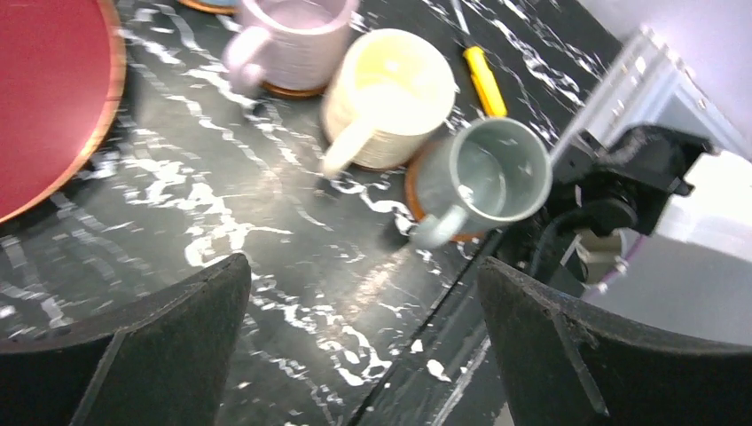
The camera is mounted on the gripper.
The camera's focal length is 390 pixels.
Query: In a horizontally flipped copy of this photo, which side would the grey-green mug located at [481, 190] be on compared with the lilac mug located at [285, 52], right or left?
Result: Left.
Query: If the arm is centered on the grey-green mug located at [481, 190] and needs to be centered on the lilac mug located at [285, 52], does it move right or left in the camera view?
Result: Left.
